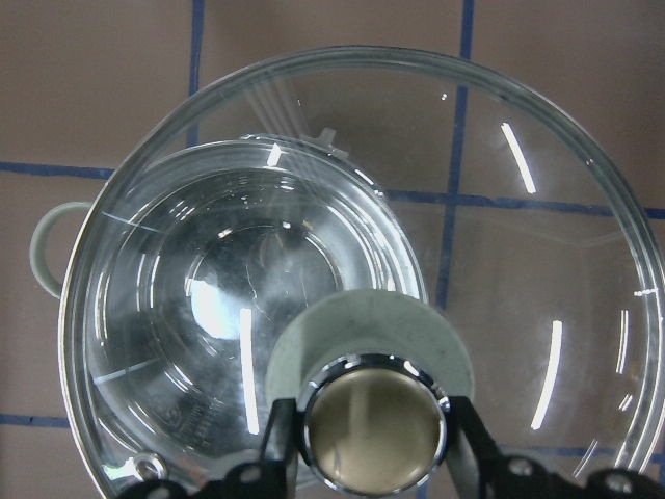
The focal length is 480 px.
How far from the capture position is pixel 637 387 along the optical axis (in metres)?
0.193

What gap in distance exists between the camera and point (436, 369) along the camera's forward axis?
0.510 ft

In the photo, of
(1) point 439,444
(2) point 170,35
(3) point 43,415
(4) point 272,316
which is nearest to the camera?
(1) point 439,444

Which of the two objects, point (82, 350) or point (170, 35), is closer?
point (82, 350)

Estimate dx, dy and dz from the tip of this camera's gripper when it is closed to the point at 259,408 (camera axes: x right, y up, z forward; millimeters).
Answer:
(-56, -31, 112)

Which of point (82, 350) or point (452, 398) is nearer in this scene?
point (452, 398)

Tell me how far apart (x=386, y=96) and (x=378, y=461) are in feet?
1.175

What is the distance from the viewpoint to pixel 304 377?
6.05 inches

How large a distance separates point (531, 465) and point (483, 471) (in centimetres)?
1.1

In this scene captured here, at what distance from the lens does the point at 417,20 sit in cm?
42.8

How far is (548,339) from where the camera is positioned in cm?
45.5

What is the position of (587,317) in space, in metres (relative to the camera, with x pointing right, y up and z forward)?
(0.236, -0.068, 0.454)

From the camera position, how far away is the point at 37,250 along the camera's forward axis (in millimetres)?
323

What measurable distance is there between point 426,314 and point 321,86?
322 millimetres

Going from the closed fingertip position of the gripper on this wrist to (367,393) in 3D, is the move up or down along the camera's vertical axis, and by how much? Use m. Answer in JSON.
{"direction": "up", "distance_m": 0.019}

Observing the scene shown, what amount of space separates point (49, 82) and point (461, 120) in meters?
0.373

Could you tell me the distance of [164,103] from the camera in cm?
43.1

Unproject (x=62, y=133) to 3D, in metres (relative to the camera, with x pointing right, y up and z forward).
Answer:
(-0.249, 0.102, 0.433)

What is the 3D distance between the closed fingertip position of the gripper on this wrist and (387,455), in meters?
0.025

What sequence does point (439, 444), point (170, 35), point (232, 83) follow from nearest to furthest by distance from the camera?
point (439, 444), point (232, 83), point (170, 35)

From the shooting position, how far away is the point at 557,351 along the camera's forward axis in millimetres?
457

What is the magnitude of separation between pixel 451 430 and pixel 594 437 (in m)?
0.407

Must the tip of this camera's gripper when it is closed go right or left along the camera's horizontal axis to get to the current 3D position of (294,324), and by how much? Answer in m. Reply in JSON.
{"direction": "left", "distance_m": 0.025}

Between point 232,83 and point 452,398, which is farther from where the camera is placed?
point 232,83

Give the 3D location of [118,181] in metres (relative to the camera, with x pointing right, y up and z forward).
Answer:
(-0.086, 0.025, 0.187)

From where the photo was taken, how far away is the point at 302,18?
16.79 inches

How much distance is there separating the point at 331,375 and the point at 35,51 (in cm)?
44.8
